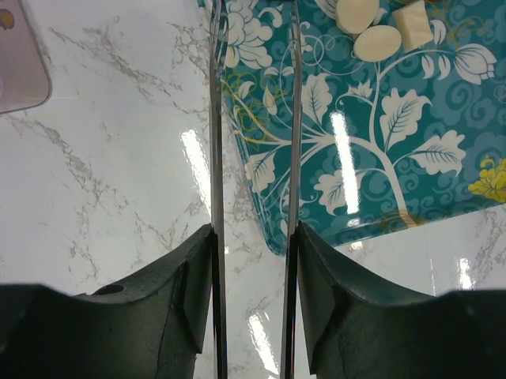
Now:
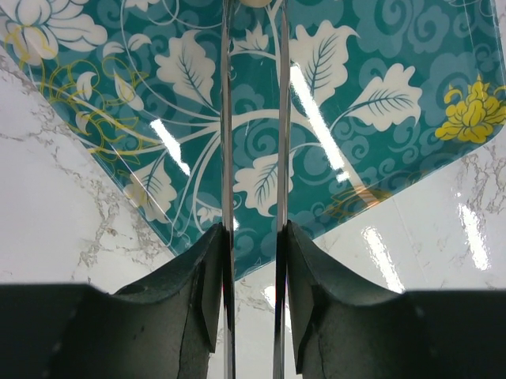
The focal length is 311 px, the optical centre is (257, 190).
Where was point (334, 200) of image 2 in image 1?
[382, 216]
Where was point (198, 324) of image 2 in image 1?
on the gripper
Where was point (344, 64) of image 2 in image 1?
[417, 121]
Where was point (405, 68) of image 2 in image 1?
[458, 134]
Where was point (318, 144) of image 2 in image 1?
[383, 171]
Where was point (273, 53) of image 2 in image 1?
[372, 101]
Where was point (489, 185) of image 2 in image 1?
[500, 240]
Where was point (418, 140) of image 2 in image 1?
[455, 188]
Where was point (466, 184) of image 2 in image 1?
[483, 233]
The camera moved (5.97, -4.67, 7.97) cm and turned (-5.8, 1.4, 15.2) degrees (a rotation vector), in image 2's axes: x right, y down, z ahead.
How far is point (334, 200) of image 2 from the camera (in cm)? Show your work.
Match in image 1: (382, 216)
Lens distortion: small
Corrected for the turn = (382, 216) rotated by (5.8, -1.4, -15.2) degrees = (372, 152)
Parallax in y = 152 - 200 = -48 px
Pixels from centre = 152 - 190 = -38 px
Depth = (focal length · move down - pixels from centre · move ahead) / parallax = (311 · (-4.67) - (-38) · 7.97) / (-48) = (-1452.37 - (-302.86)) / (-48) = -1149.51 / (-48) = 23.9 cm
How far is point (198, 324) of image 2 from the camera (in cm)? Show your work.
Match in image 1: it moves with the camera, so can't triangulate
Depth by eye ≈ 8.0 cm
